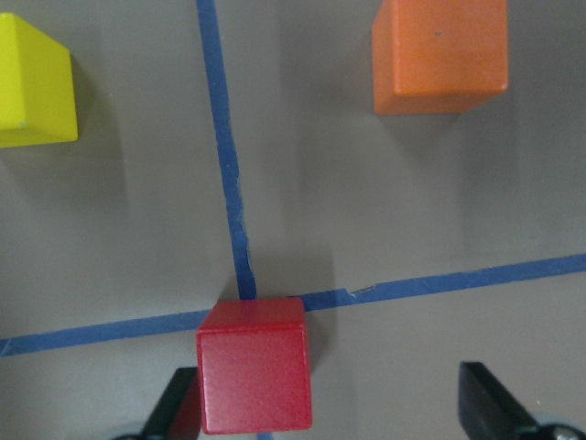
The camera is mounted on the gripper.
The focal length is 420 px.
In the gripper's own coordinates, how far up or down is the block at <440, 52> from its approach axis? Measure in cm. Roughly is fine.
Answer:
Up 13 centimeters
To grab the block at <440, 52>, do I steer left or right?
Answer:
Right
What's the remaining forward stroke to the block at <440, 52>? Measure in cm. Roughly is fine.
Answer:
3 centimeters
